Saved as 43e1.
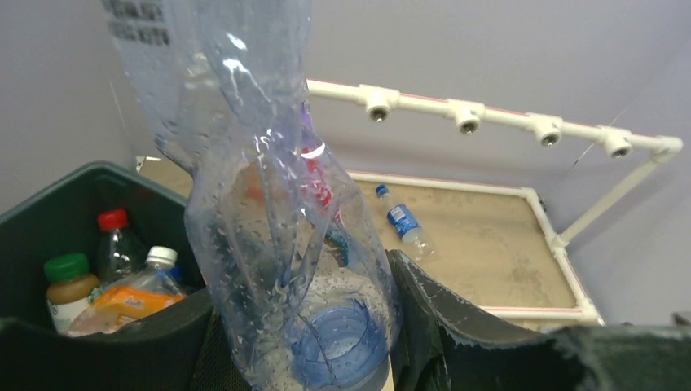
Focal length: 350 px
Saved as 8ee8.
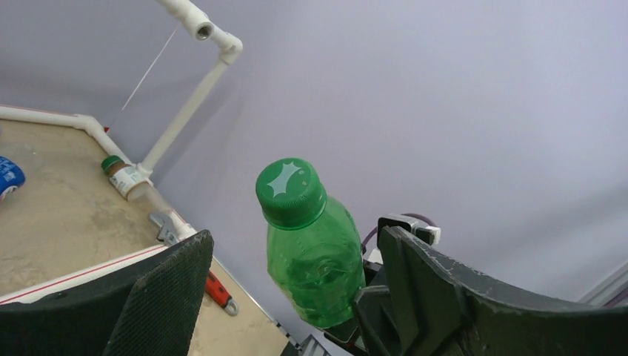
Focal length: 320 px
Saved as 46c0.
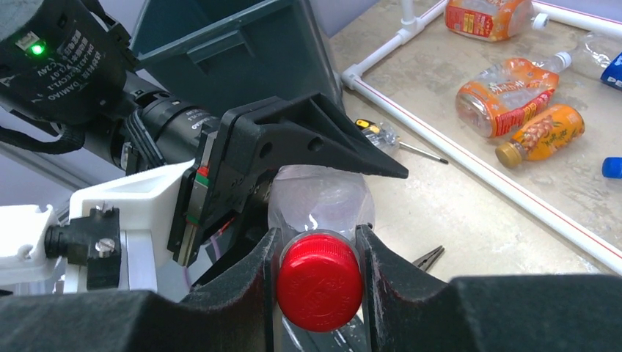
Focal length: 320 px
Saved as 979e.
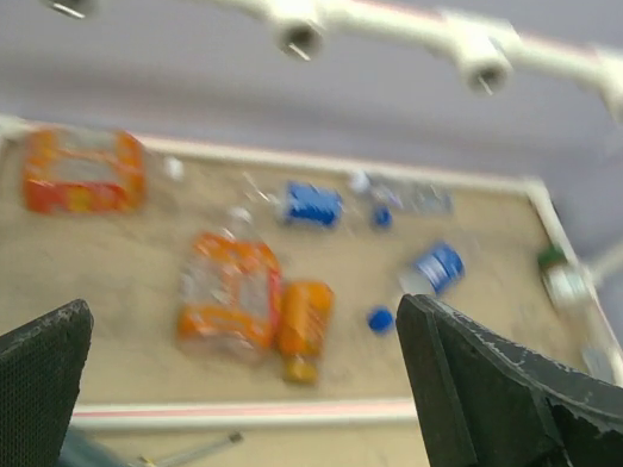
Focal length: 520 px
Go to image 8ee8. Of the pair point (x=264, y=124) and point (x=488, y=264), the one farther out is point (x=264, y=124).
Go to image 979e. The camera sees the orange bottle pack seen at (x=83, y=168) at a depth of 60.1 centimeters.
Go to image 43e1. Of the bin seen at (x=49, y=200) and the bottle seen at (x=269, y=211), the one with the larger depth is the bin.
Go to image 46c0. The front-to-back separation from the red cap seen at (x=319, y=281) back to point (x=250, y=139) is 3.6 centimeters.
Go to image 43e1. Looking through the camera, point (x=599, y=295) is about 89.9 centimeters away.
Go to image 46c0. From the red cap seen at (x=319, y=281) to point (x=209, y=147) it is 8.4 centimeters.
